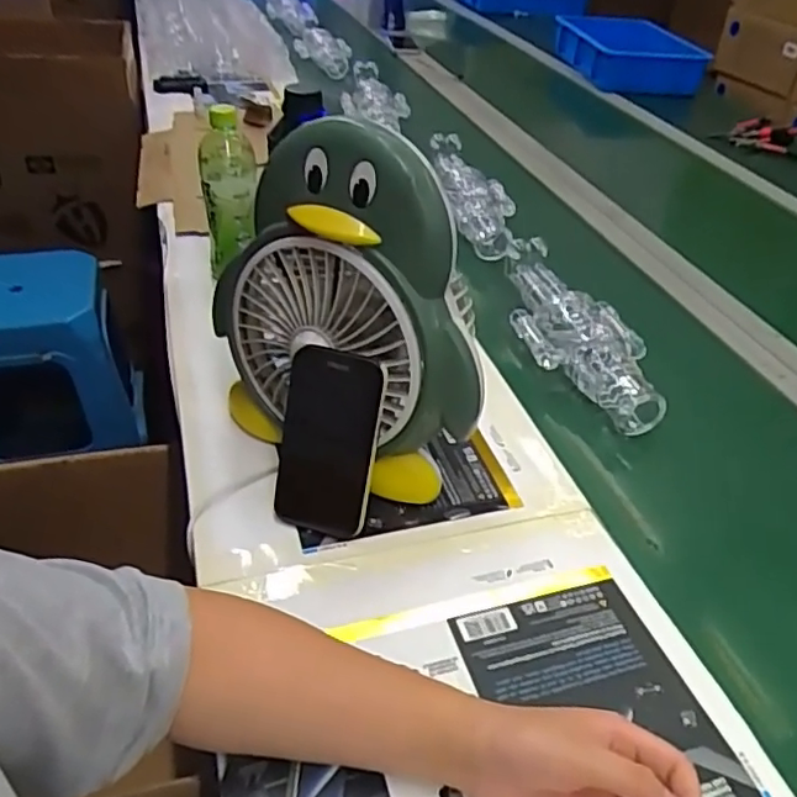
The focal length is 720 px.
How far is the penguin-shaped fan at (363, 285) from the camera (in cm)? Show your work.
Endpoints: (375, 123), (378, 495)
Actual size ≈ 30.7 cm
Size in the image = √((378 − 375)² + (495 − 123)²) = 372 px
Distance = focal length × actual size / size in the image = 720 × 30.7 / 372 = 59.4 cm
